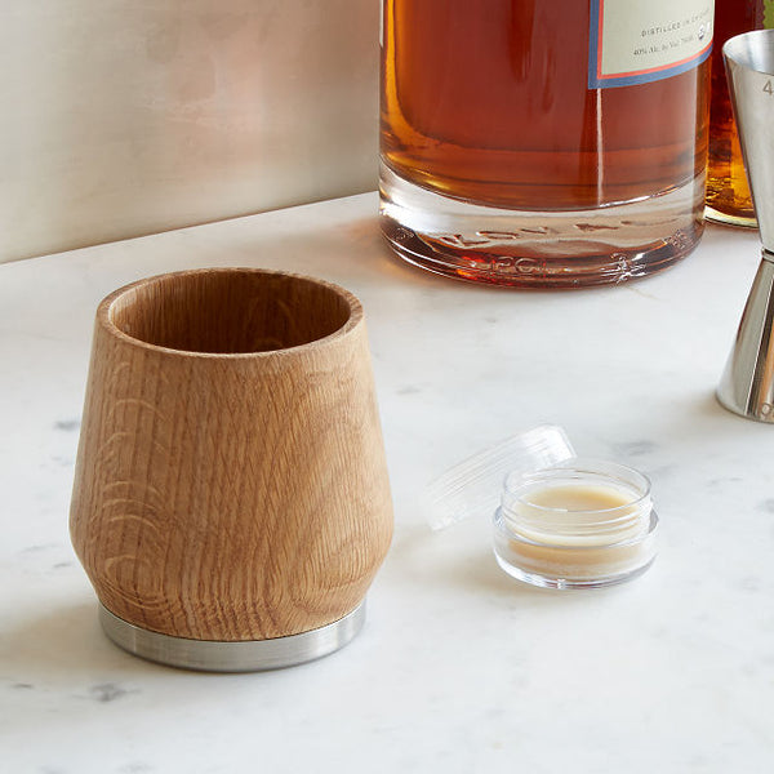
The wooden tumbler has a width of 0.077 m.
Based on the photo, the length of the cup rim is estimated at 0.068 m.
The object referred to as the metal ring on cup base is roughly 0.066 m long.
